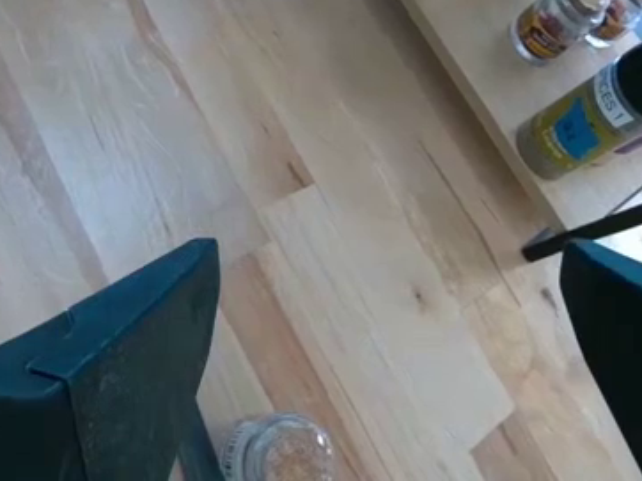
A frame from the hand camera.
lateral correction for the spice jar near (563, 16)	right: 13.8 cm
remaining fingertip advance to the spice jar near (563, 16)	29.3 cm
